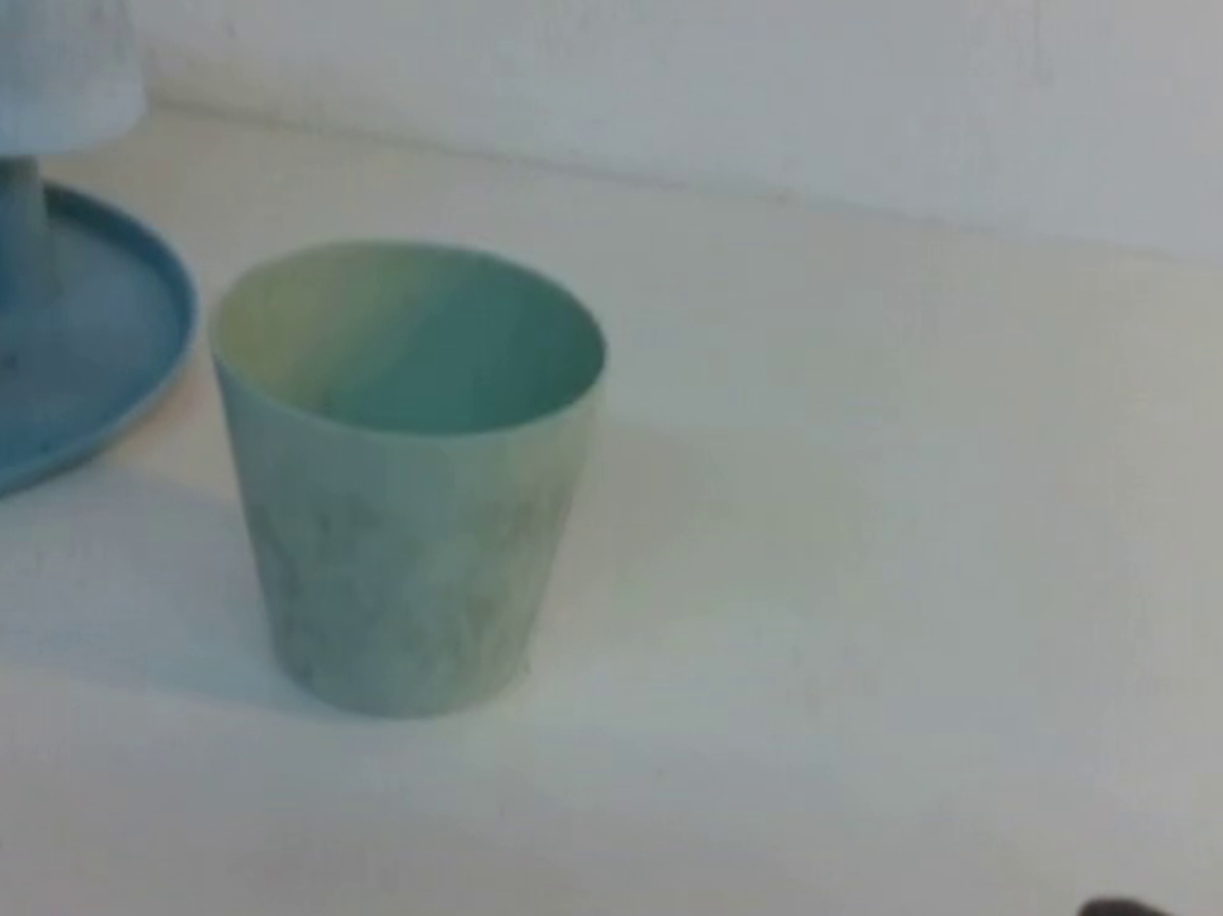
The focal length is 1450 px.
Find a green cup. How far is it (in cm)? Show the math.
Location: (407, 380)
Endpoints: (389, 241), (477, 699)
Apparent size = sqrt((477 - 389)^2 + (699 - 241)^2) = 466 px
True size: about 10.3 cm
Depth = focal length * true size / apparent size = 1450 * 10.3 / 466 = 32.0 cm
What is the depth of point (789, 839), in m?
0.316
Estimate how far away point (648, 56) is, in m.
0.547
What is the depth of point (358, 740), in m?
0.320
